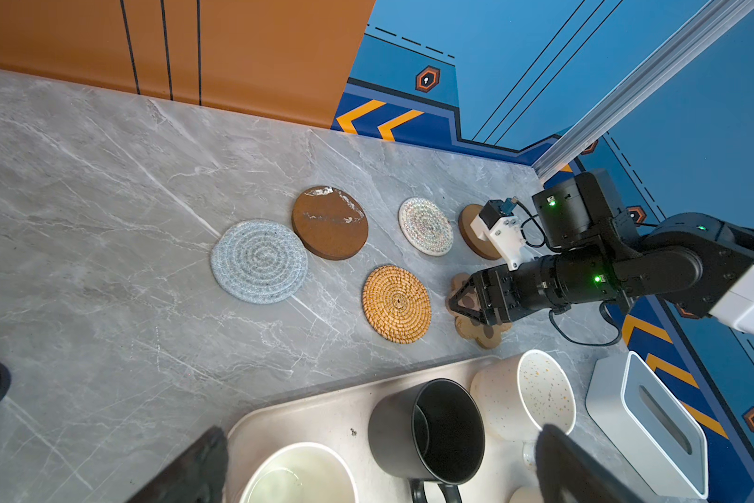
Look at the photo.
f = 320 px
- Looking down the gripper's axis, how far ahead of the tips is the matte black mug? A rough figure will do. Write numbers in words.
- One hundred eighty-nine millimetres
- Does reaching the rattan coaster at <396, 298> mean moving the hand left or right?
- Right
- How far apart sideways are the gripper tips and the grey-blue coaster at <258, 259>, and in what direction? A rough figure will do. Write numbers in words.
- One hundred forty-four millimetres to the left
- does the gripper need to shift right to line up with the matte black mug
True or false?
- True
